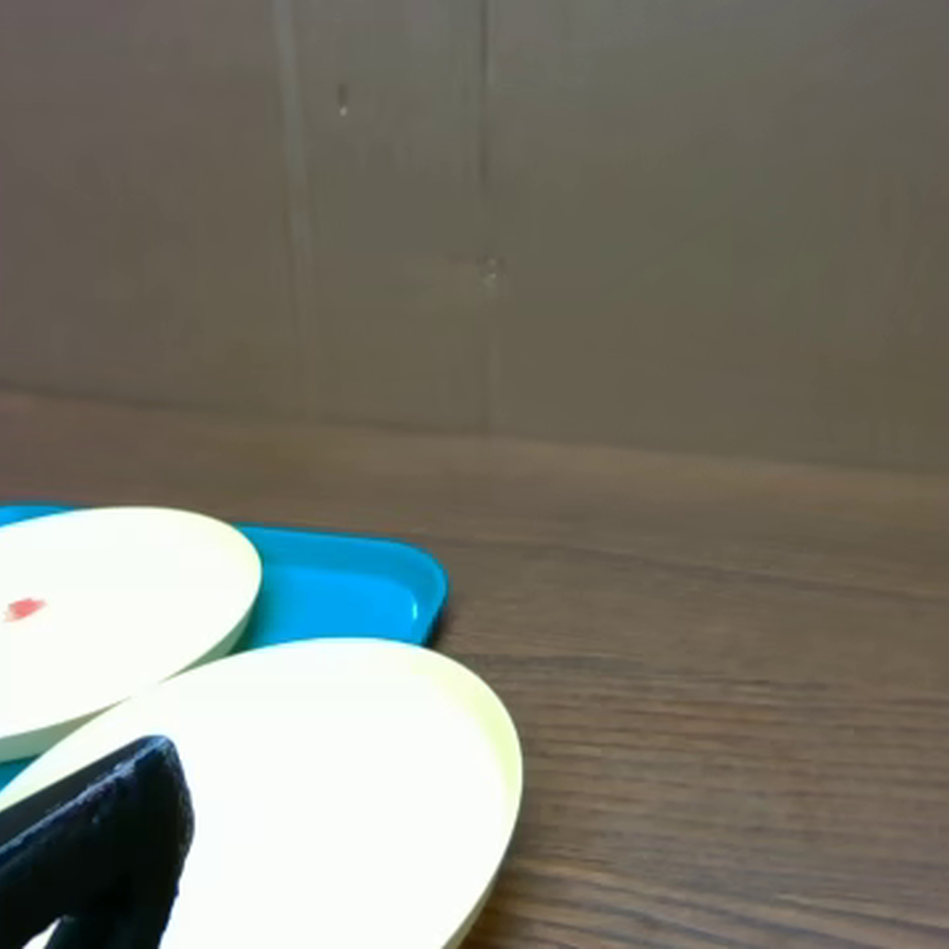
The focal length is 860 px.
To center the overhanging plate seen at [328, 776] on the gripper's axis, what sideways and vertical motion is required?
Left by 103 millimeters; down by 172 millimeters
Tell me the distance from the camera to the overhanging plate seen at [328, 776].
328 millimeters
